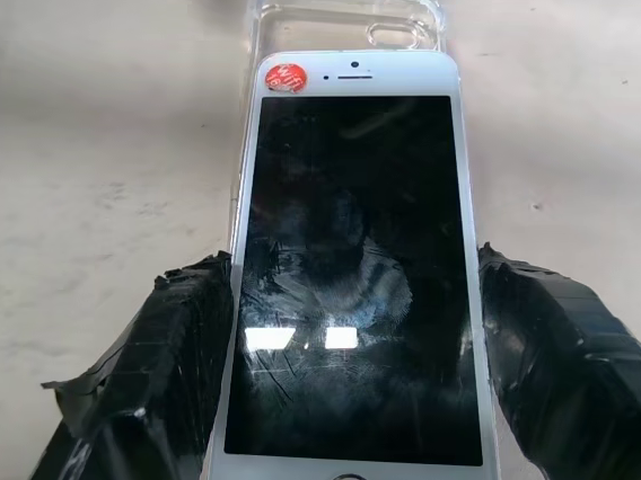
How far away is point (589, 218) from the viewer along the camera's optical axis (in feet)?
0.409

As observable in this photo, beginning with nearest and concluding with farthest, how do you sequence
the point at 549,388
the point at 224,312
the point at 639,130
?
1. the point at 549,388
2. the point at 224,312
3. the point at 639,130

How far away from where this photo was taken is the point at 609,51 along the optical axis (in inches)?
5.77

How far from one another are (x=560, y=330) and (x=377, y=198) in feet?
0.161

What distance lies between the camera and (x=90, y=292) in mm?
102

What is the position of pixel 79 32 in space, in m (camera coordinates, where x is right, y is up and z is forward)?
(-0.068, 0.059, 0.123)

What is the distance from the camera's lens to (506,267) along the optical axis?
0.292 feet

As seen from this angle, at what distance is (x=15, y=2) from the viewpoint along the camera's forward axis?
4.86 inches

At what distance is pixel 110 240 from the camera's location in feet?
0.348

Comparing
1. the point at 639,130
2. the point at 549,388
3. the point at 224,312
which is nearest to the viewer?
the point at 549,388

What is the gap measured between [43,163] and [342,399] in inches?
3.68

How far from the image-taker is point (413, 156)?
0.109 metres

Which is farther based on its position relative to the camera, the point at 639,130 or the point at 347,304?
the point at 639,130

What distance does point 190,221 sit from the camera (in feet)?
0.358

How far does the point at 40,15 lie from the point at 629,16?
0.613 feet

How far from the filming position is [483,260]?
3.89 inches

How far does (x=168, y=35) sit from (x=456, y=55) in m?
0.086

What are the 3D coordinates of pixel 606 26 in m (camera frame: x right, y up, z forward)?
(0.095, 0.071, 0.150)

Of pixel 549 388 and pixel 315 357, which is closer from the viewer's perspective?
pixel 549 388

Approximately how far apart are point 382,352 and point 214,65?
8.9cm

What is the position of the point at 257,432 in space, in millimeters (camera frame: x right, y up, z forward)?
(-12, -37, 84)

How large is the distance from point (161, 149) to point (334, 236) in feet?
0.170

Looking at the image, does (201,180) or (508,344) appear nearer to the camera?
(508,344)
